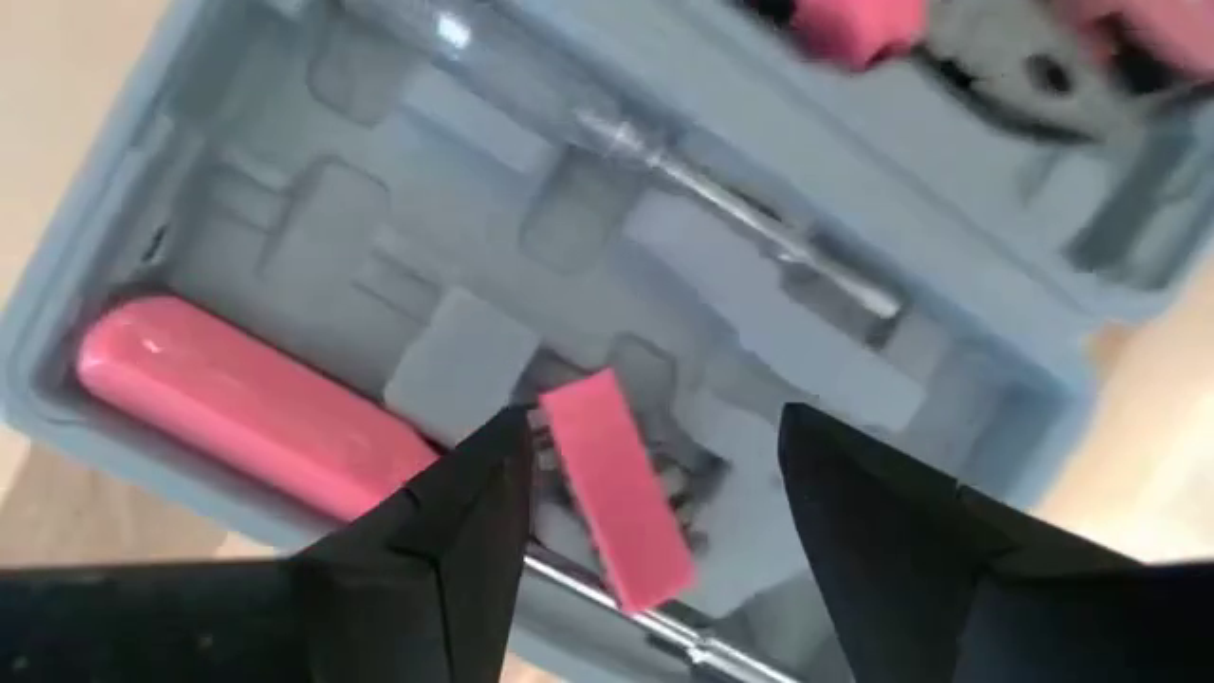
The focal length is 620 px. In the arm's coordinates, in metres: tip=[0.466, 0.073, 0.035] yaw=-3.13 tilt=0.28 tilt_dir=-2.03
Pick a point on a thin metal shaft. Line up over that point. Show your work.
Thin metal shaft: pixel (731, 200)
Going straight down, the gripper lands at: (627, 399)
Error right in the picture ≈ 0.024 m
Error up in the picture ≈ 0.048 m
Picture right, in the arm's axes = (cos(yaw), sin(yaw)) = (cos(-3.13), sin(-3.13)) = (-1.000, -0.012)
Picture up, in the arm's axes = (-sin(yaw), cos(yaw)) = (0.012, -1.000)
Move = error right × picture right + error up × picture up = 0.024 × (-1.000, -0.012) + 0.048 × (0.012, -1.000) = (-0.023, -0.048) m
New position = tip + move = (0.466, 0.073) + (-0.023, -0.048) = (0.443, 0.025) m
Length of the move = √((-0.023)² + (-0.048)²) = 0.053 m
Already lined up (within 0.02 m)? 0.053 ≥ 0.02, so no
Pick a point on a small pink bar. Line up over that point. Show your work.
Small pink bar: pixel (611, 482)
Going straight down, the gripper lands at: (627, 399)
Error right in the picture ≈ -0.006 m
Error up in the picture ≈ -0.014 m
Picture right, in the arm's axes = (cos(yaw), sin(yaw)) = (cos(-3.13), sin(-3.13)) = (-1.000, -0.012)
Picture up, in the arm's axes = (-sin(yaw), cos(yaw)) = (0.012, -1.000)
Move = error right × picture right + error up × picture up = -0.006 × (-1.000, -0.012) + (-0.014) × (0.012, -1.000) = (0.006, 0.014) m
New position = tip + move = (0.466, 0.073) + (0.006, 0.014) = (0.472, 0.087) m
Length of the move = √(0.006² + 0.014²) = 0.015 m
Already lined up (within 0.02 m)? 0.015 < 0.02, so yes
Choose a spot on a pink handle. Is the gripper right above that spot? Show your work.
Pink handle: pixel (249, 410)
Going straight down, the gripper lands at: (627, 399)
Error right in the picture ≈ -0.082 m
Error up in the picture ≈ 0.002 m
Picture right, in the arm's axes = (cos(yaw), sin(yaw)) = (cos(-3.13), sin(-3.13)) = (-1.000, -0.012)
Picture up, in the arm's axes = (-sin(yaw), cos(yaw)) = (0.012, -1.000)
Move = error right × picture right + error up × picture up = -0.082 × (-1.000, -0.012) + 0.002 × (0.012, -1.000) = (0.082, -0.001) m
New position = tip + move = (0.466, 0.073) + (0.082, -0.001) = (0.548, 0.072) m
Length of the move = √(0.082² + (-0.001)²) = 0.082 m
Lined up (within 0.02 m)? 0.082 ≥ 0.02, so no
